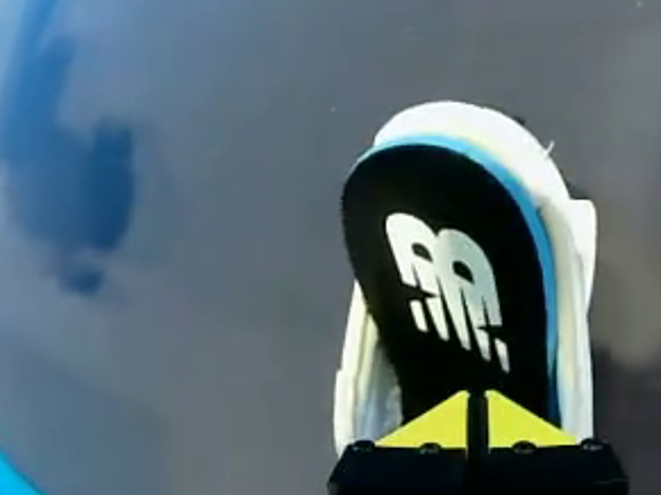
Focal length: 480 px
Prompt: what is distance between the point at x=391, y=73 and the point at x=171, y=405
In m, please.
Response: About 0.244 m

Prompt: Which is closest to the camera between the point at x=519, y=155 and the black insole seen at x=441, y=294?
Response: The point at x=519, y=155

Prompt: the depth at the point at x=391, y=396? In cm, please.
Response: About 14.7 cm

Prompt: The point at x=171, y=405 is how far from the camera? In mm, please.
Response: About 291 mm

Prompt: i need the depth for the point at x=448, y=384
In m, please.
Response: About 0.144 m

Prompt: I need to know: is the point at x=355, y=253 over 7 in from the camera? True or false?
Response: False

